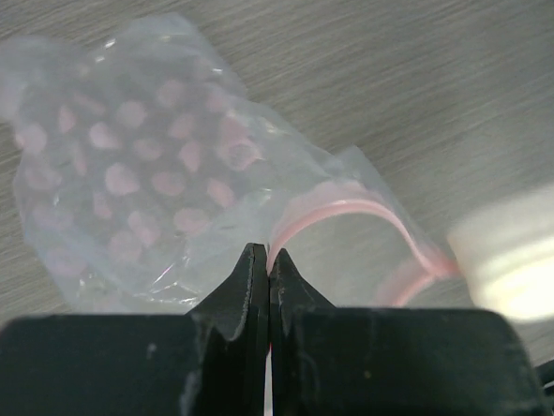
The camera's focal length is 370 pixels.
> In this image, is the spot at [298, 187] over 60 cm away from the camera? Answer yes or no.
No
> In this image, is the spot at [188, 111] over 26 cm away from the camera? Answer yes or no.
Yes
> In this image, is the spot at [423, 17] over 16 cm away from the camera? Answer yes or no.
Yes
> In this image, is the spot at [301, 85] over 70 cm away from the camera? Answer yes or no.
No
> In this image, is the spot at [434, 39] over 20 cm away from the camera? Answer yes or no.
Yes
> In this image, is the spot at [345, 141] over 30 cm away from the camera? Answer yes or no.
Yes
